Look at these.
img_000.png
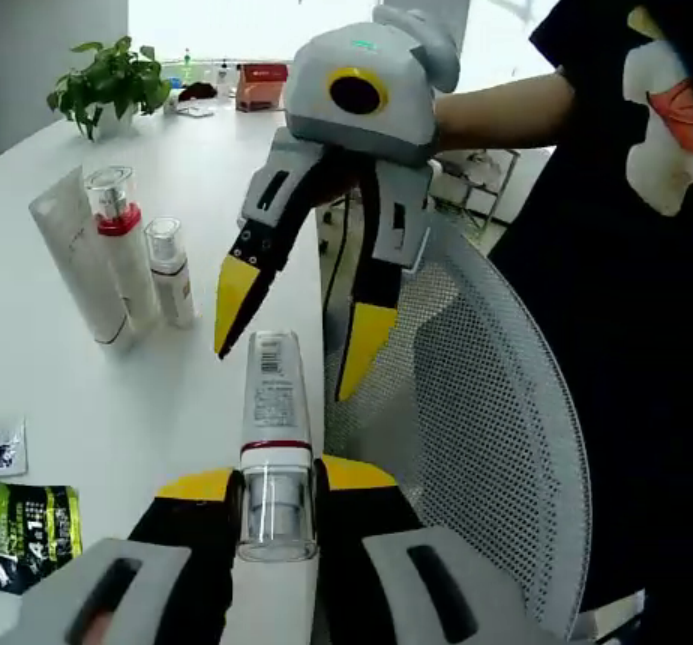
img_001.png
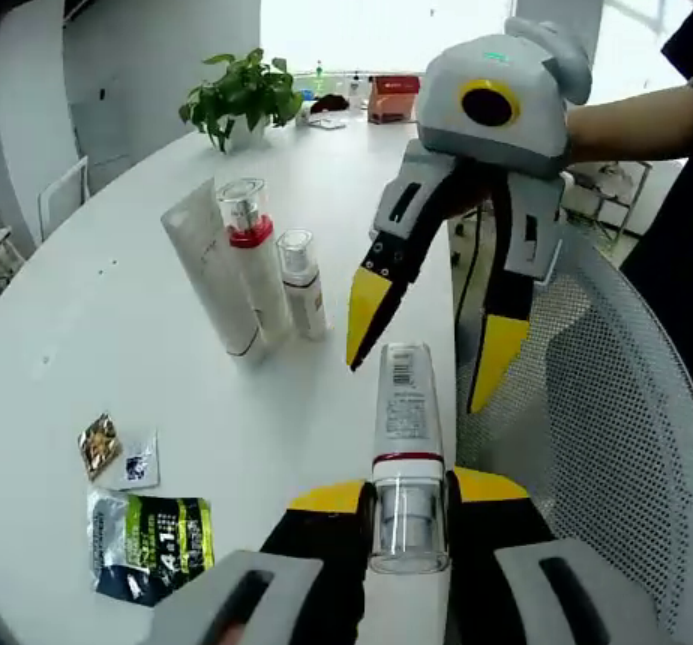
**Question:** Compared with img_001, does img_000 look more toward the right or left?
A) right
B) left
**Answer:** A

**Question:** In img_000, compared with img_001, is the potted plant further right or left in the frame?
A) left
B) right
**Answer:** A

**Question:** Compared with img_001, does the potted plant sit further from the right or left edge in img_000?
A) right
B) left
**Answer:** A

